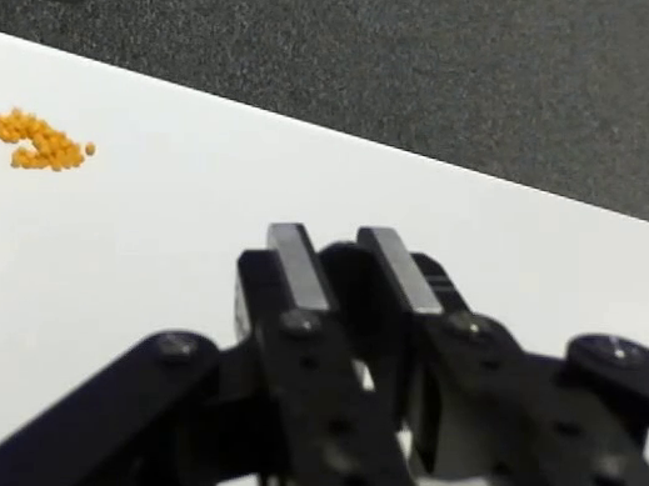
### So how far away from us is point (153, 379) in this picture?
11.2cm

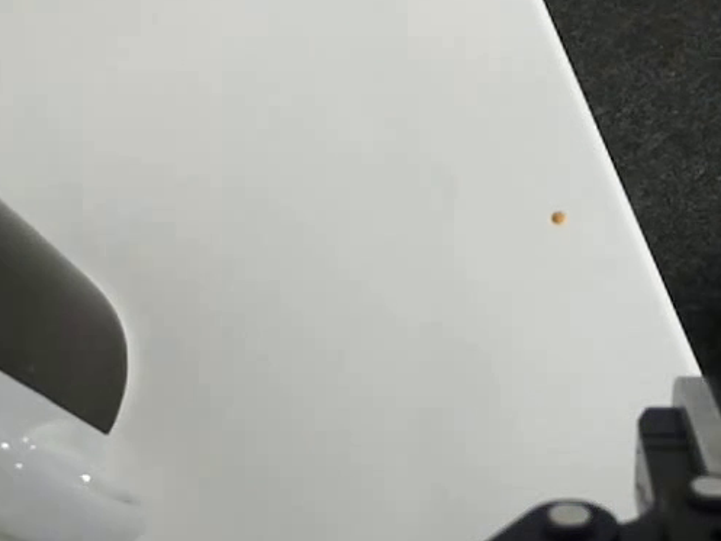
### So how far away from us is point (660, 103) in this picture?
130.8cm

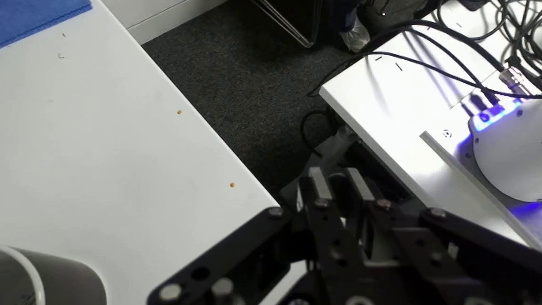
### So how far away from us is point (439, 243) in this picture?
9.9cm

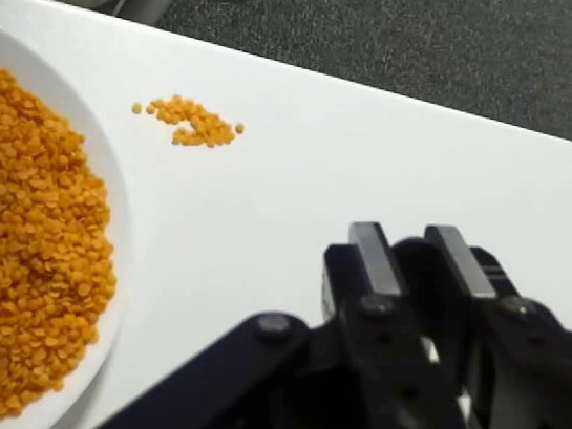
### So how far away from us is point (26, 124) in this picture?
28.4cm

